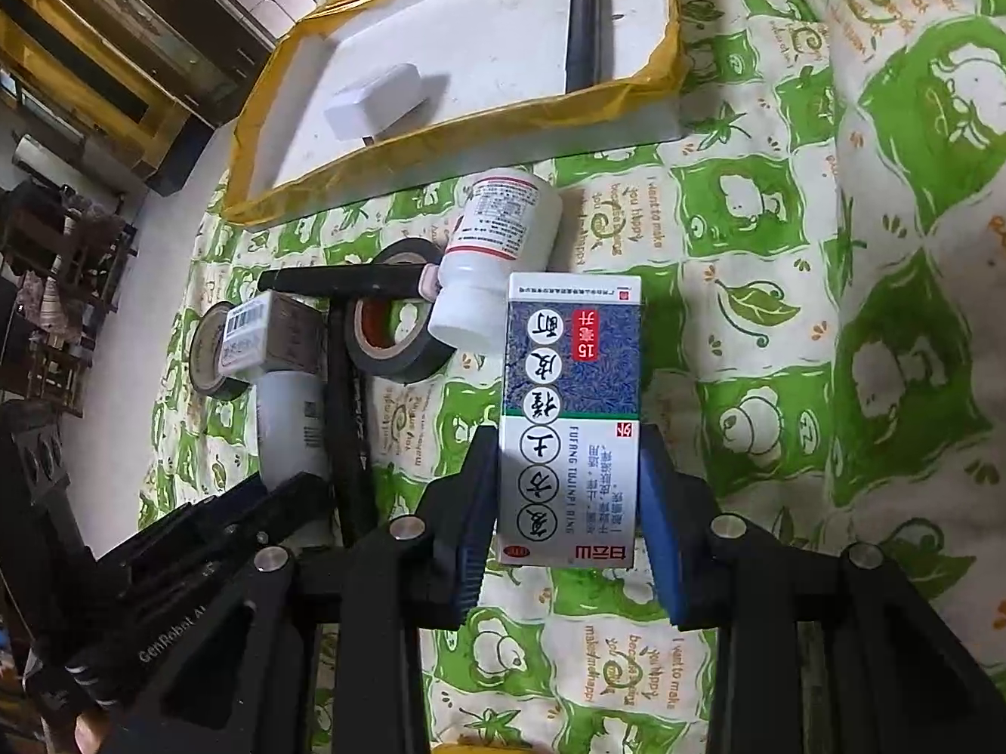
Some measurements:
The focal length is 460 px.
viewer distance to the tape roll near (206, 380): 21.9 cm
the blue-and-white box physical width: 3.4 cm
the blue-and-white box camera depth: 11.4 cm
